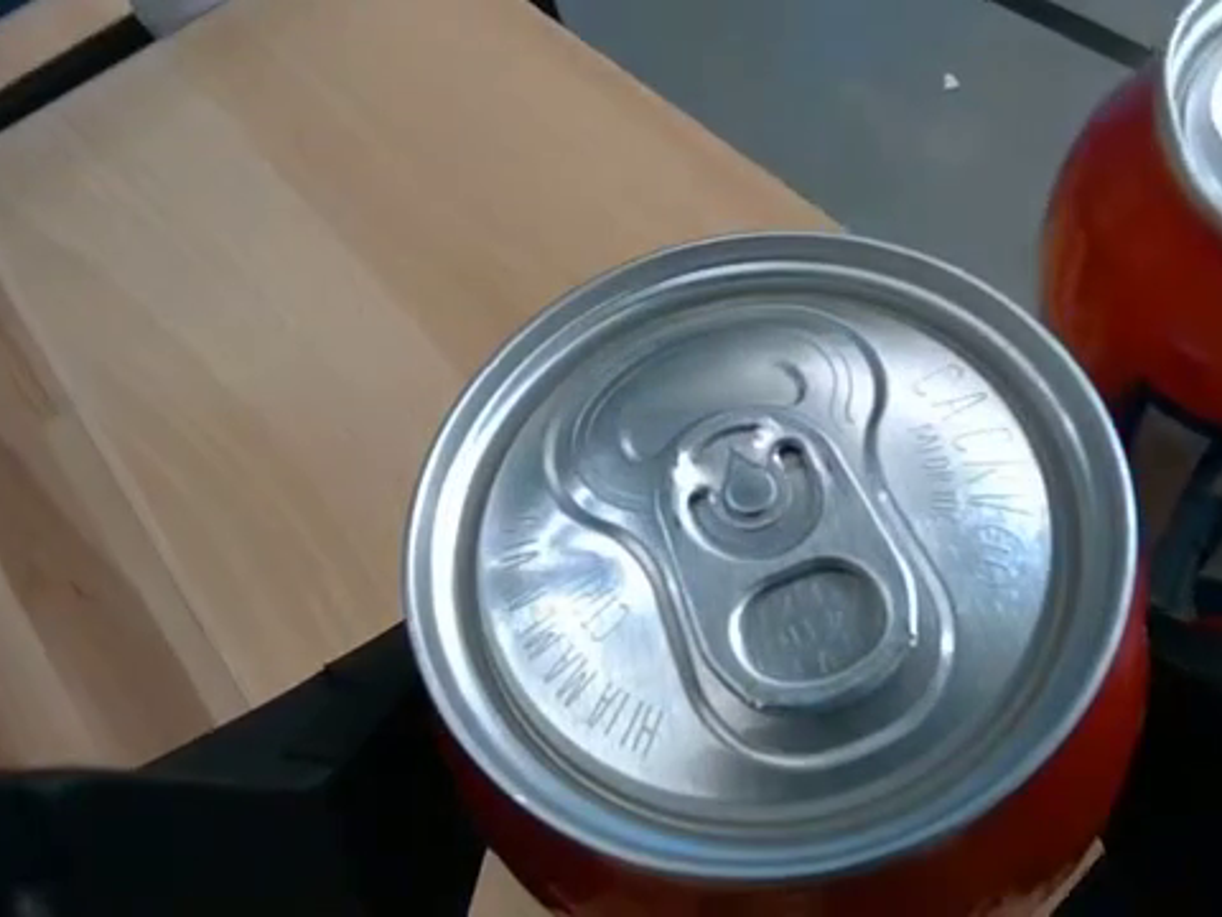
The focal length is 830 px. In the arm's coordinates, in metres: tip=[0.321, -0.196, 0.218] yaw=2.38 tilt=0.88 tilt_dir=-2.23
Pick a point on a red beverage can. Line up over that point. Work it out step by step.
Red beverage can: at (777, 561)
Spot straight below the gripper: (799, 598)
Offset right in the picture ≈ -0.002 m
Offset up in the picture ≈ -0.011 m (measured parallel to the ground, though from here the point appears above the landing spot)
Picture right, in the arm's axes = (cos(yaw), sin(yaw)) = (cos(2.38), sin(2.38)) = (-0.724, 0.690)
Picture up, in the arm's axes = (-sin(yaw), cos(yaw)) = (-0.690, -0.724)
Move = offset right × picture right + offset up × picture up = -0.002 × (-0.724, 0.690) + (-0.011) × (-0.690, -0.724) = (0.009, 0.007) m
Target = tip + move = (0.321, -0.196) + (0.009, 0.007) = (0.330, -0.189) m
Length of the move = √(0.009² + 0.007²) = 0.011 m
Lined up before moving (within 0.02 m)? 0.011 < 0.02, so yes
